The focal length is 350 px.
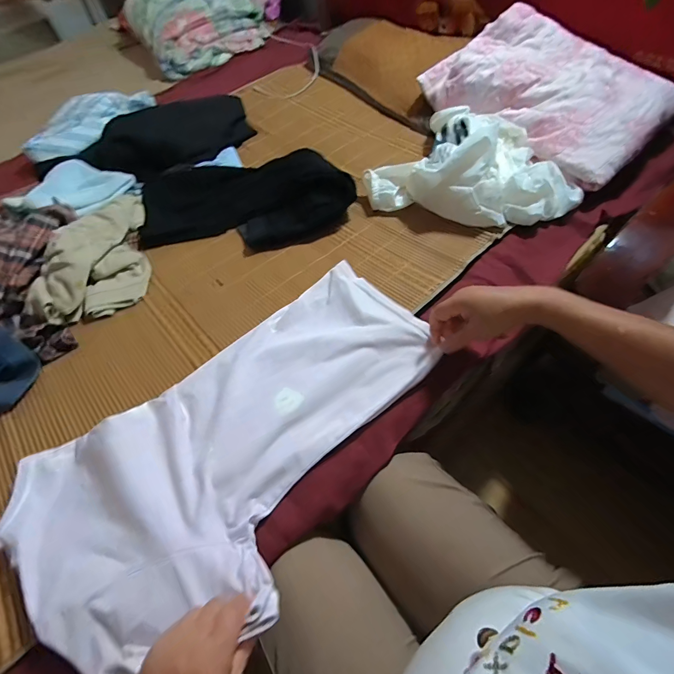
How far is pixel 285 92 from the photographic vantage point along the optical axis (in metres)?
1.071

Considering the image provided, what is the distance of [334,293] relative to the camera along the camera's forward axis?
0.594 meters

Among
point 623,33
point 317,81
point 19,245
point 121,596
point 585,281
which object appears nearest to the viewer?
point 121,596

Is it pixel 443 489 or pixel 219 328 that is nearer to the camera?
pixel 443 489

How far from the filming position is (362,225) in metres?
0.721

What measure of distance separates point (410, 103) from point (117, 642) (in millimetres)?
1157

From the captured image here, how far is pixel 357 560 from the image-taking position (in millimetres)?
475

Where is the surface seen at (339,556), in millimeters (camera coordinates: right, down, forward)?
(4, 288, 464)

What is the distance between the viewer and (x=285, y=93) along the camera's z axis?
3.515 ft

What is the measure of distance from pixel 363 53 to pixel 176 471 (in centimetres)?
119.2

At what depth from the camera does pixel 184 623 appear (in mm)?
326

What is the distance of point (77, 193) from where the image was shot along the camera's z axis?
30.67 inches

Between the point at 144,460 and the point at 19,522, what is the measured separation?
0.140 m

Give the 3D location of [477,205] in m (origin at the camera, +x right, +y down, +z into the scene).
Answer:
(0.249, -0.233, 0.626)

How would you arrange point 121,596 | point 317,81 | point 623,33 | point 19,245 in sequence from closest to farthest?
point 121,596 < point 19,245 < point 623,33 < point 317,81

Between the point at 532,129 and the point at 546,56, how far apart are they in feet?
0.809

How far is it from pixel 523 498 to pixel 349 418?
21.82 inches

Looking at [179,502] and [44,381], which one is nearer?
[179,502]

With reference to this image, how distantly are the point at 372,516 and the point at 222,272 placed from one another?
0.492m

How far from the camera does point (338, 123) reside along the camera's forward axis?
0.970 m

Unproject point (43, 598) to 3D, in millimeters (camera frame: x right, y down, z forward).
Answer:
(-301, 268, 363)

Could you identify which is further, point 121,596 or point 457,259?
point 457,259

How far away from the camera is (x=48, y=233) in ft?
2.203
